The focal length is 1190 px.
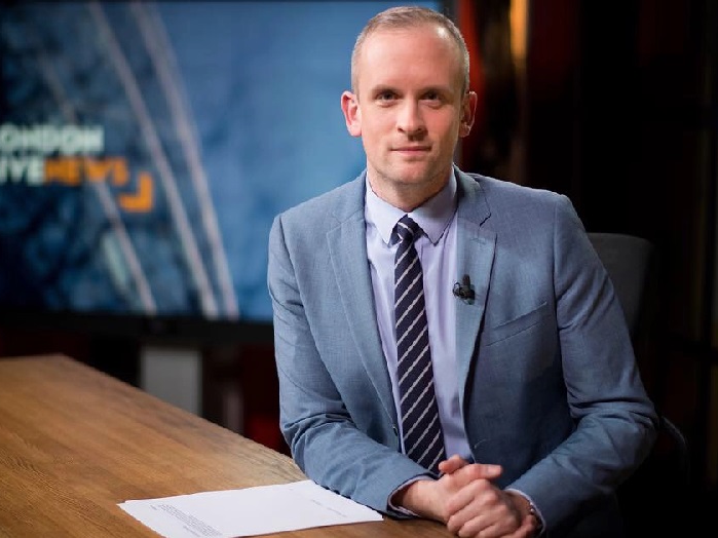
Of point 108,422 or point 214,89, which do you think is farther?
point 214,89

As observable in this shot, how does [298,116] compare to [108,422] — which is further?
[298,116]

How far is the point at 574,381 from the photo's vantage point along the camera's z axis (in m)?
1.78

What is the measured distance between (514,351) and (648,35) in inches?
76.1

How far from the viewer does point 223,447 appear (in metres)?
1.97

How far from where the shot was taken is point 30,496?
5.53 ft

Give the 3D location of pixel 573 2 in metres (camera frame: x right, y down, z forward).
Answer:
(0.64, -0.80, 3.57)

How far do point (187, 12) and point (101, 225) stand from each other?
0.72 metres

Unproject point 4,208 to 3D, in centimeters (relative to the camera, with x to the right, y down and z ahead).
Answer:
(-115, -20, 383)

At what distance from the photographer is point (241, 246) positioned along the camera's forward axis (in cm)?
360

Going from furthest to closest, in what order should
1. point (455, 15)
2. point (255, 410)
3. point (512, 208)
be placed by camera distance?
point (255, 410)
point (455, 15)
point (512, 208)

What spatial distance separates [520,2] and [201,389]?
5.05 feet

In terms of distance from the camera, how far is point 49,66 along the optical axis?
3754 millimetres

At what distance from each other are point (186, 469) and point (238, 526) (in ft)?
1.06

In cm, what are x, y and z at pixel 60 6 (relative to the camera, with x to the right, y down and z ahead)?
(-94, -83, 372)

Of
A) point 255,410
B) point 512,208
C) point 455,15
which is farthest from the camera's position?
point 255,410

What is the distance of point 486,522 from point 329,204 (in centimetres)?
64

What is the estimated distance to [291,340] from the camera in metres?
1.88

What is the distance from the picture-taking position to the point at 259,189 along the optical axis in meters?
3.58

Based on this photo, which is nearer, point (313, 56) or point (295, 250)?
point (295, 250)

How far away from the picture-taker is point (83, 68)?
12.2 ft

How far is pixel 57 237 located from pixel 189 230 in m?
0.47

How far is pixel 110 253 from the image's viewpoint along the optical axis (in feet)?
12.2
